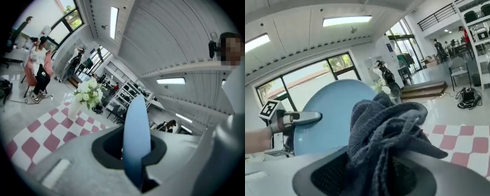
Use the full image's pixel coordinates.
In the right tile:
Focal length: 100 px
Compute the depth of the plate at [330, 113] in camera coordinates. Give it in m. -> 0.261m.
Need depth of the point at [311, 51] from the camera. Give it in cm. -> 295.1cm.
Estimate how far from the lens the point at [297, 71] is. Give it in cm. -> 303.4cm.
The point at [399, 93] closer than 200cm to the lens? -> No.
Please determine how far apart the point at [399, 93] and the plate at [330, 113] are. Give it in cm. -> 278.8cm.
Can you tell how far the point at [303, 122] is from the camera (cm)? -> 23.2cm.
